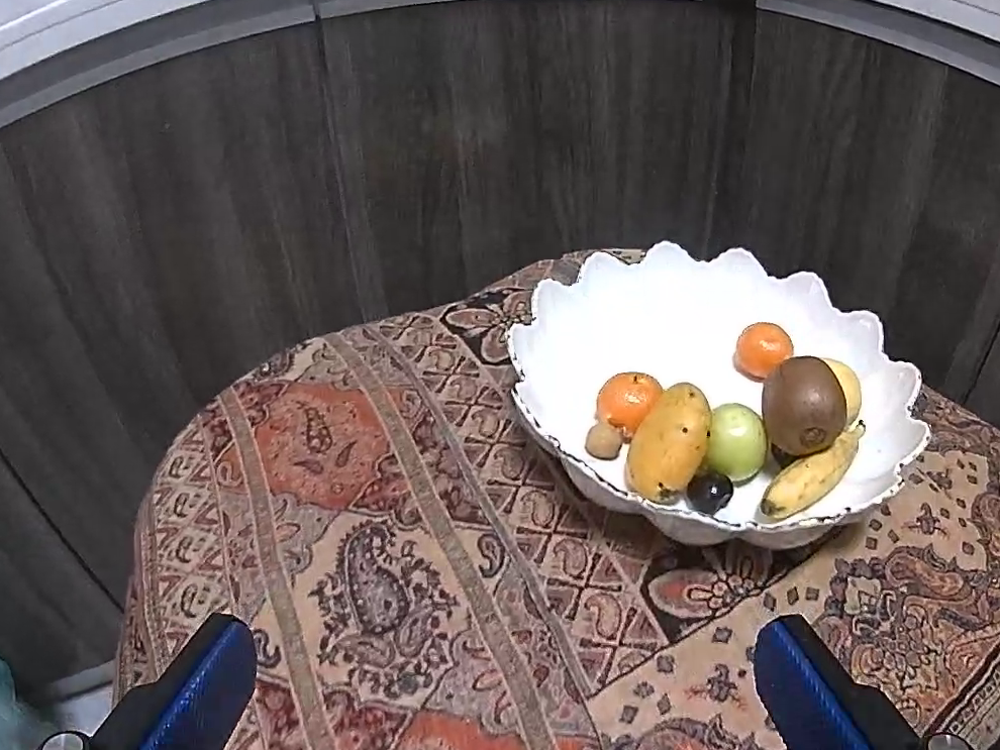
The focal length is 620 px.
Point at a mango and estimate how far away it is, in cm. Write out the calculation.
Position in the image: (670, 439)
Opposite edges: (636, 430), (706, 455)
Span in pixels = √((706 − 636)² + (455 − 430)²) = 74 px
Actual span ≈ 4.4 cm
Distance = focal length × actual span ÷ span in pixels = 620 × 4.4 ÷ 74 = 36.9 cm
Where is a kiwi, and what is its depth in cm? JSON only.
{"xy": [805, 403], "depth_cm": 33.1}
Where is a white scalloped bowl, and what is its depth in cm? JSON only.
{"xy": [644, 323], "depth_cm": 47.6}
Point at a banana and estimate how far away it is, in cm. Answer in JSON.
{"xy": [812, 472], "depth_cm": 34.0}
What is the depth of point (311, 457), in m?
0.414
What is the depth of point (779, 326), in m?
0.458
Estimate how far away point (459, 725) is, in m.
0.278
